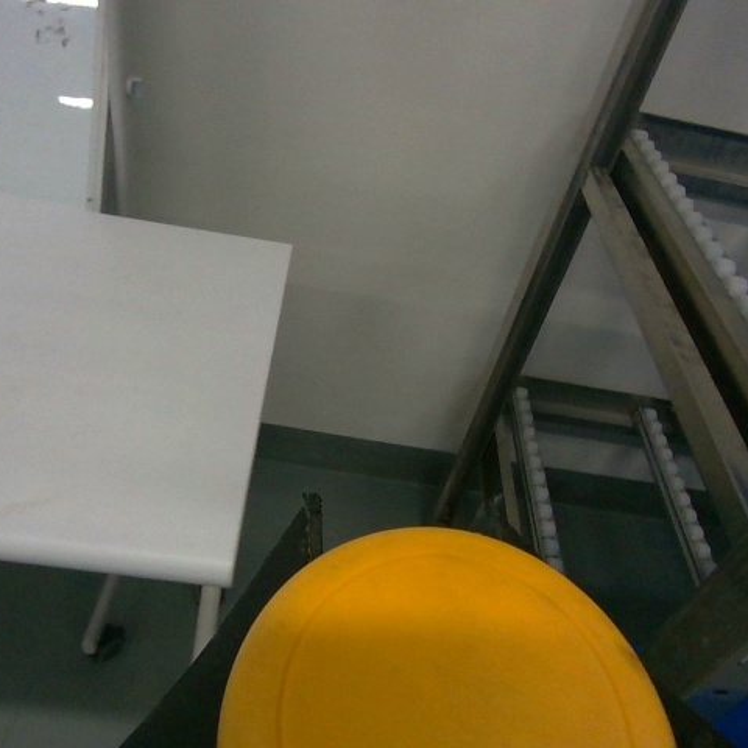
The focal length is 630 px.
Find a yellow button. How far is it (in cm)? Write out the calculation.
Position in the image: (427, 638)
Edge pixels: (246, 638), (622, 638)
Size in the image = 622 - 246 = 376 px
Physical size ≈ 4.0 cm
Depth = focal length · physical size / size in the image = 630 · 4.0 / 376 = 6.7 cm
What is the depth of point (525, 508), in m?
1.13
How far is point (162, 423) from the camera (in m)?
0.51
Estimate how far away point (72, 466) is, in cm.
46.3
